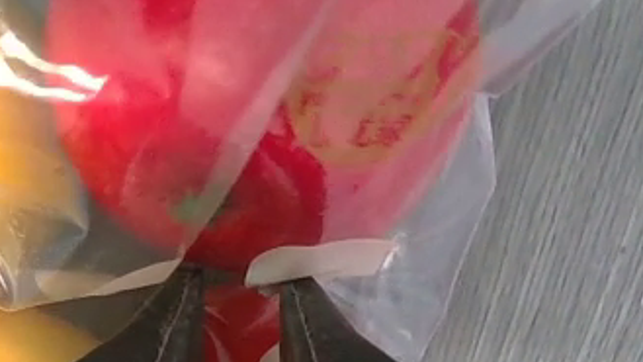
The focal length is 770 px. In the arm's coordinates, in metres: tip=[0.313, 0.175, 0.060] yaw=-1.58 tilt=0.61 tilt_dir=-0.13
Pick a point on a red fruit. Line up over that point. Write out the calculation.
Red fruit: pixel (262, 12)
Spot straight below the gripper: (238, 284)
Offset right in the picture ≈ 0.003 m
Offset up in the picture ≈ 0.052 m
Picture right, in the arm's axes = (cos(yaw), sin(yaw)) = (cos(-1.58), sin(-1.58)) = (-0.009, -1.000)
Picture up, in the arm's axes = (-sin(yaw), cos(yaw)) = (1.000, -0.009)
Move = offset right · picture right + offset up · picture up = 0.003 · (-0.009, -1.000) + 0.052 · (1.000, -0.009) = (0.052, -0.003) m
New position = tip + move = (0.313, 0.175) + (0.052, -0.003) = (0.365, 0.172) m
Length of the move = √(0.052² + (-0.003)²) = 0.052 m
Lined up to begin with (within 0.02 m)? 0.052 ≥ 0.02, so no
